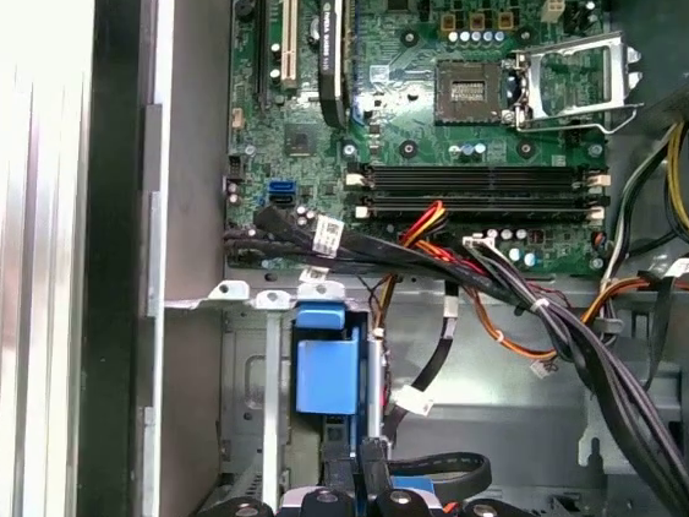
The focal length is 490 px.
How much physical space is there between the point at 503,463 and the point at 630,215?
0.18 m

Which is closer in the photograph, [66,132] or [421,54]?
[421,54]

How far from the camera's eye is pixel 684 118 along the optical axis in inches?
11.62

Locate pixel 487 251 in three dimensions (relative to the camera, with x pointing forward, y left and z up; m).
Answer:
(0.279, -0.081, 0.004)

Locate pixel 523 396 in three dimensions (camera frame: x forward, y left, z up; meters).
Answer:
(0.324, -0.119, -0.092)

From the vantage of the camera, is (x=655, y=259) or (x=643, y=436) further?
(x=655, y=259)

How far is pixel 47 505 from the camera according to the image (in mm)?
331

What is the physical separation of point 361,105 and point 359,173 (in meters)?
0.05

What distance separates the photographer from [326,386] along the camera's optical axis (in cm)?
17.5

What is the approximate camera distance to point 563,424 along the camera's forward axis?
12.69 inches

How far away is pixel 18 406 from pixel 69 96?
0.23m

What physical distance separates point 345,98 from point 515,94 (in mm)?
116

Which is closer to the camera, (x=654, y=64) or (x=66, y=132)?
(x=654, y=64)

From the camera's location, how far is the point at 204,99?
281 mm

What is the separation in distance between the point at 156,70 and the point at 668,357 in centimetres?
26.8

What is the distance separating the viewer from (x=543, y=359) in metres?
0.30

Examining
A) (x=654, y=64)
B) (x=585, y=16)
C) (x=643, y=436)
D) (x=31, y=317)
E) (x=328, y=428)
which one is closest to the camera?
(x=328, y=428)

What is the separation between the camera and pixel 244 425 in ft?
1.06

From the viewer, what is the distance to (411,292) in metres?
0.33

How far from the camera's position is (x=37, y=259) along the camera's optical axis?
344 mm

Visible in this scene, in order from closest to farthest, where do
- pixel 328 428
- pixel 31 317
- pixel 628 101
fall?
pixel 328 428 < pixel 628 101 < pixel 31 317

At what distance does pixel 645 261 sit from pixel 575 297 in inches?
1.98

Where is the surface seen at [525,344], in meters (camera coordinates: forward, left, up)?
(0.323, -0.119, -0.057)
